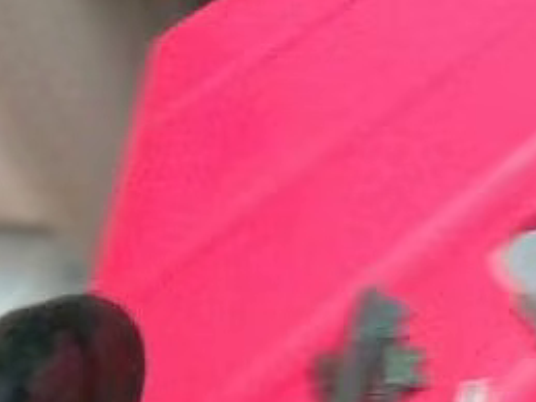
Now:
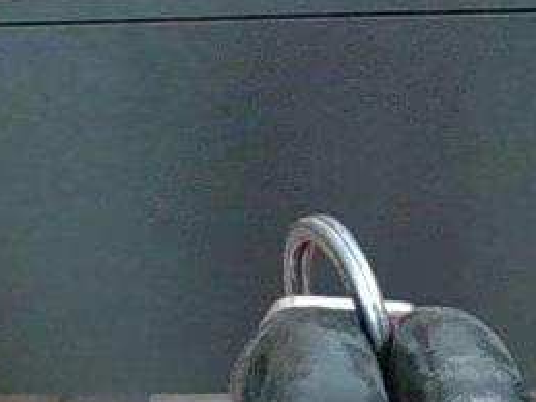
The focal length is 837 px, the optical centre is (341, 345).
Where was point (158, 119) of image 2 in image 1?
out of view
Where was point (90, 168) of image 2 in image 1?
out of view
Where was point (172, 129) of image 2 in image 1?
out of view
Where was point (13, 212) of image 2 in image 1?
out of view
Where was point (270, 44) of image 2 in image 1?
out of view
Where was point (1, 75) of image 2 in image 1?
out of view
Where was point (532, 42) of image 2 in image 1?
out of view
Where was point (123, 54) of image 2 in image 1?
out of view
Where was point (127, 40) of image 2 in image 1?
out of view
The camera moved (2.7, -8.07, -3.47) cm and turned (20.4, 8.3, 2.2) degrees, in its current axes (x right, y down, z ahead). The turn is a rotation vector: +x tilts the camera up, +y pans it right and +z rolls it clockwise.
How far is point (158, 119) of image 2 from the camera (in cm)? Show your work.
In image 1: out of view, so can't triangulate
Depth ≈ 57.4 cm
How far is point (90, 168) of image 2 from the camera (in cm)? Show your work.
In image 1: out of view, so can't triangulate
Depth ≈ 59.8 cm
